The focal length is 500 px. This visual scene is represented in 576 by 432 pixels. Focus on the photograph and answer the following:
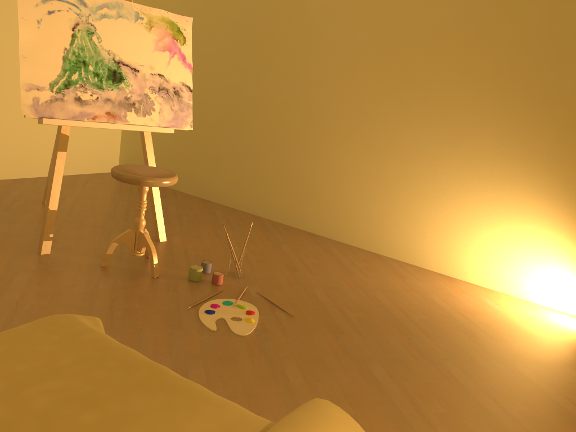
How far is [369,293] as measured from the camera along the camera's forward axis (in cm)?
301

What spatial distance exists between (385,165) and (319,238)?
0.78 m

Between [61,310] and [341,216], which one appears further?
[341,216]

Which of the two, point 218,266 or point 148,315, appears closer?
point 148,315

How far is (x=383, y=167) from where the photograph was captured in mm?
3748

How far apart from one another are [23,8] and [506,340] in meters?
3.05

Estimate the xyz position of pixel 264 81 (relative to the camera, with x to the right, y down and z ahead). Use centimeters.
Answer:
(-20, -112, 416)

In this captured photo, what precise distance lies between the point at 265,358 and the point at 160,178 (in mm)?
1082

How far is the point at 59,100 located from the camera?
2682mm

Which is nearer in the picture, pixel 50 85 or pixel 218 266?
pixel 50 85

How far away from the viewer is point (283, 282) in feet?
9.71

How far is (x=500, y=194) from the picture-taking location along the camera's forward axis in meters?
3.37

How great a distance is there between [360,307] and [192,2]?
3.17 metres

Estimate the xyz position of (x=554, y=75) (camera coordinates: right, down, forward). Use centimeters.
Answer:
(167, -88, 313)

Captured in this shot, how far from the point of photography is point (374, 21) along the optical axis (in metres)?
3.64

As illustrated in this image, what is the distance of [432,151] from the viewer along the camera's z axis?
355 centimetres

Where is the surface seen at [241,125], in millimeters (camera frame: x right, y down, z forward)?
(-403, -784, 4329)

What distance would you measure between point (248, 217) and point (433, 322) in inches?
77.2

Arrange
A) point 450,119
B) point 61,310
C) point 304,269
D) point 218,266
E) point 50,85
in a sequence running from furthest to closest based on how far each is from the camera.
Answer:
point 450,119
point 304,269
point 218,266
point 50,85
point 61,310

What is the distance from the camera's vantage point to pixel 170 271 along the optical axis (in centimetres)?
282

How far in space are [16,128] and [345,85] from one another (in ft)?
8.87

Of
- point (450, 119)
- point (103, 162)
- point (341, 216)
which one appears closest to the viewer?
point (450, 119)

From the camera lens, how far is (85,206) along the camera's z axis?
378cm
